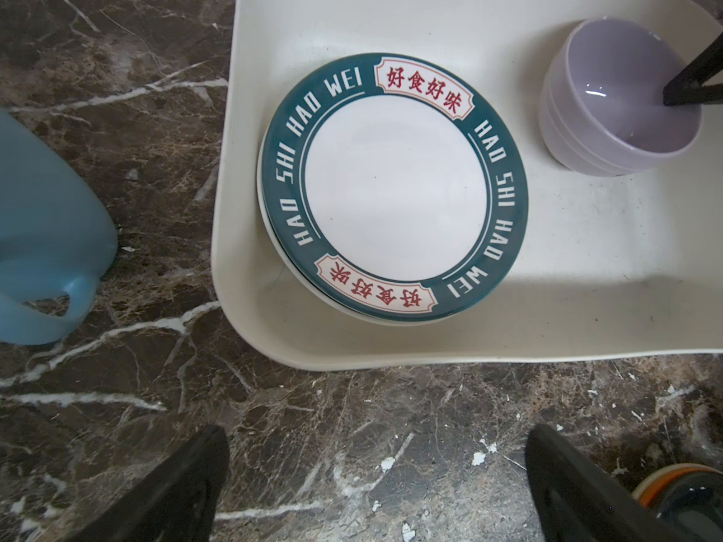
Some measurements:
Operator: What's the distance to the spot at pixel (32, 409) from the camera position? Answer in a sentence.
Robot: In this image, the depth of the spot at pixel (32, 409) is roughly 18.0 centimetres.
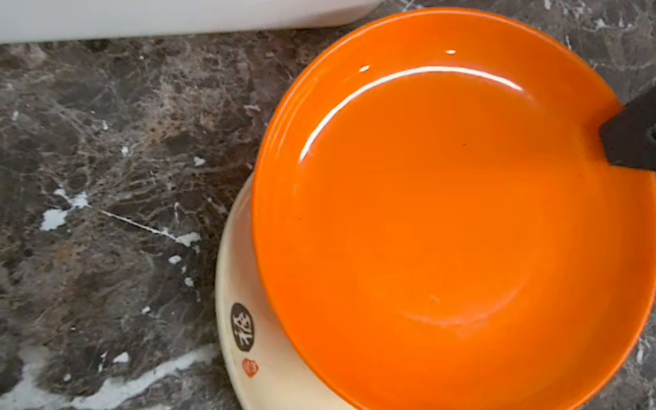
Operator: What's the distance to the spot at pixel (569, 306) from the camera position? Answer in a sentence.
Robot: In this image, the depth of the spot at pixel (569, 306) is roughly 23.2 centimetres.
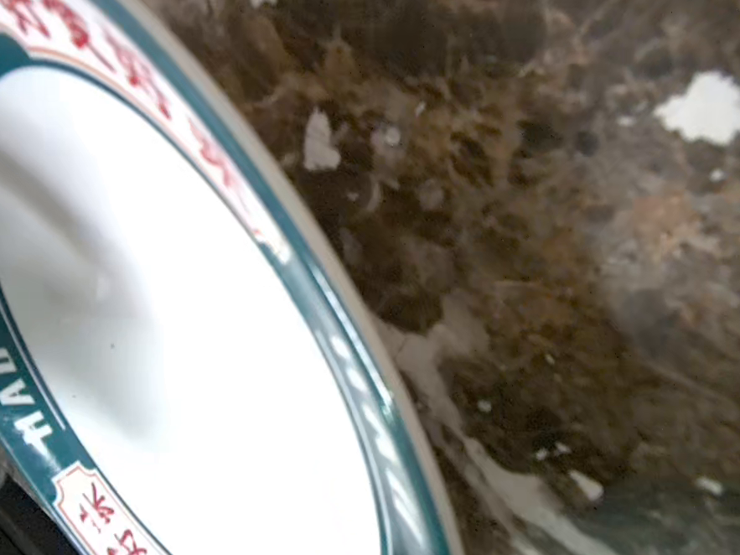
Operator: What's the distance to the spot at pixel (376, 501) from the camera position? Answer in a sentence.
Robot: In this image, the depth of the spot at pixel (376, 501) is roughly 11.6 centimetres.
